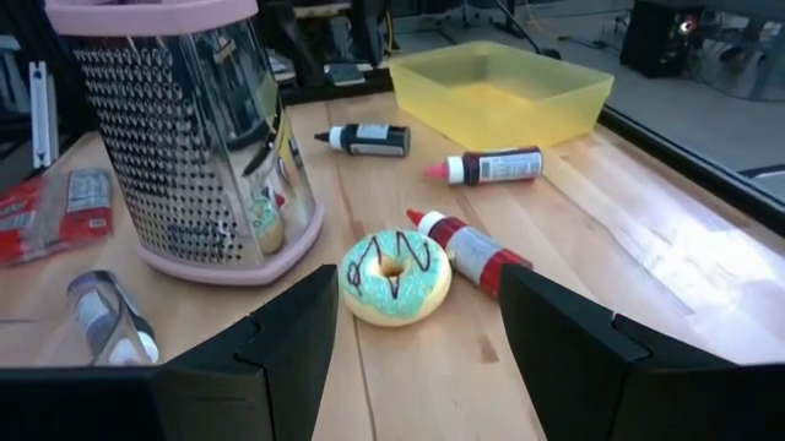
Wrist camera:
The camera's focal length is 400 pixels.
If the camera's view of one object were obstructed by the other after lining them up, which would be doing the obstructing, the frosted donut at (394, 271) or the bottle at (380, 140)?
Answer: the frosted donut
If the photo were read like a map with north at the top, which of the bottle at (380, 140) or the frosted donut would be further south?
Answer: the frosted donut
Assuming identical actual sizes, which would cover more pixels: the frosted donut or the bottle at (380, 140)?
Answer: the frosted donut
